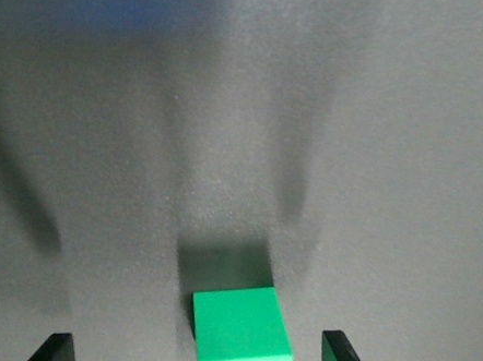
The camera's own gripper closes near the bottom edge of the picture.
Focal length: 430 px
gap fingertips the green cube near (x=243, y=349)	0.02 m
